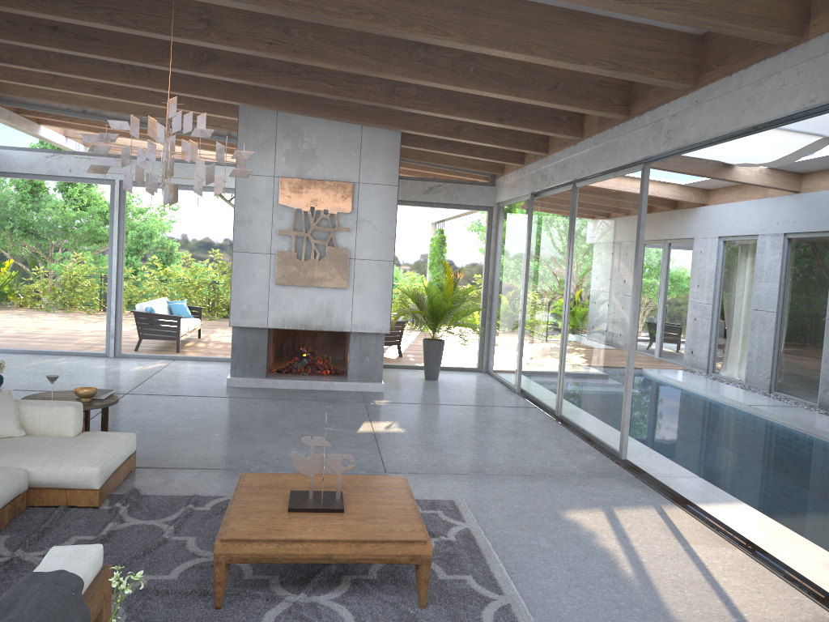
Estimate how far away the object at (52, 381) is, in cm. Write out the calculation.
Endpoints: (55, 374), (50, 399)
Real size ~ 20.2 cm
Size in the image = sqrt((55 - 50)**2 + (399 - 374)**2) = 25 px
Focal length ~ 720 px
Depth = focal length * real size / size in the image = 720 * 20.2 / 25 = 581.8 cm
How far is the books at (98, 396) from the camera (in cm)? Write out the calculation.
Endpoints: (79, 399), (115, 390)
Real size ~ 30.8 cm
Size in the image = sqrt((115 - 79)**2 + (399 - 390)**2) = 37 px
Depth = focal length * real size / size in the image = 720 * 30.8 / 37 = 599.4 cm
